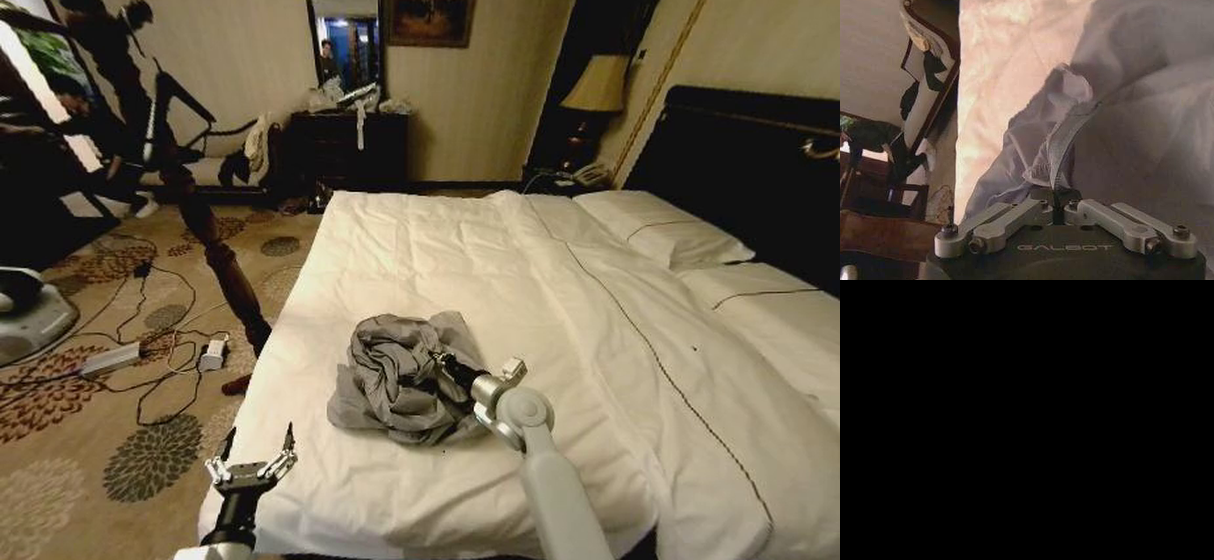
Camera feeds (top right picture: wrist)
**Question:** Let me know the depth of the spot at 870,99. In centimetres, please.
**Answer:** It's about 429.2 centimetres away.

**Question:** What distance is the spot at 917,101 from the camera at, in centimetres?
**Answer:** It's 360.2 centimetres away.

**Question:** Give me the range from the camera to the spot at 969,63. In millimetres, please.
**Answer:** Approximately 1044 millimetres.

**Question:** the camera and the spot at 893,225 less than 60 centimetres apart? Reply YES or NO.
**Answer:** NO

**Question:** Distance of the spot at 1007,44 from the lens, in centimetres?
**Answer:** Roughly 76.2 centimetres from the viewpoint.

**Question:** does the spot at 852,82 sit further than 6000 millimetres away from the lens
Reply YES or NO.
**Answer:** NO

